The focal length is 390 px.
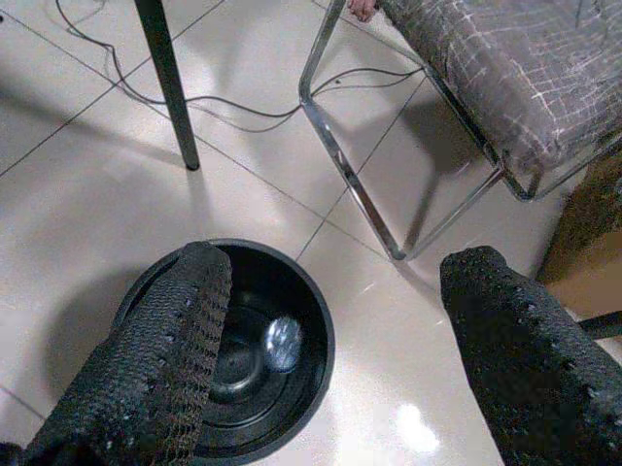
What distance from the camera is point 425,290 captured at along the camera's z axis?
0.742m

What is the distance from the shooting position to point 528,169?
415 mm

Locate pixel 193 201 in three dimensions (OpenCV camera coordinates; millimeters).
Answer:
(-218, -53, 734)

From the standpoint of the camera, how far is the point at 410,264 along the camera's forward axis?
76.0 centimetres

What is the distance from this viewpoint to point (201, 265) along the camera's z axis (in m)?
0.086

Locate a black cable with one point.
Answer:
(242, 108)

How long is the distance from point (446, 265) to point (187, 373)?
0.067m

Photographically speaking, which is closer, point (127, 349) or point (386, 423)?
point (127, 349)

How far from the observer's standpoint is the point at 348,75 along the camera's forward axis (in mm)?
901

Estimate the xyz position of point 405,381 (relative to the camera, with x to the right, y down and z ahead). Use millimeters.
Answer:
(160, 255, 666)

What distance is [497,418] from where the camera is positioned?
0.076 m

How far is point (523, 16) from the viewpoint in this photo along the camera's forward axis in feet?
1.437

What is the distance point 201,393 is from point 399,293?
2.253ft

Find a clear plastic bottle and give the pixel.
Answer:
(281, 342)

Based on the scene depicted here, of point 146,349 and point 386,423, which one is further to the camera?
point 386,423

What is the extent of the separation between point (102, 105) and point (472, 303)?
0.868 metres

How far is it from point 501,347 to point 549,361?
1.2cm

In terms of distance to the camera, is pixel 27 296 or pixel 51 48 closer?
pixel 27 296

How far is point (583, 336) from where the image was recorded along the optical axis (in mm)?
64
